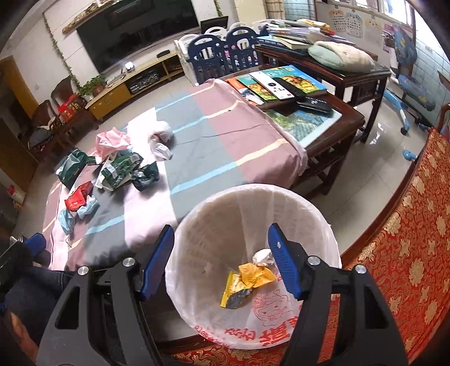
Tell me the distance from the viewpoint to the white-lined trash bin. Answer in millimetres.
265
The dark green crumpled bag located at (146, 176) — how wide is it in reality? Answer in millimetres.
47
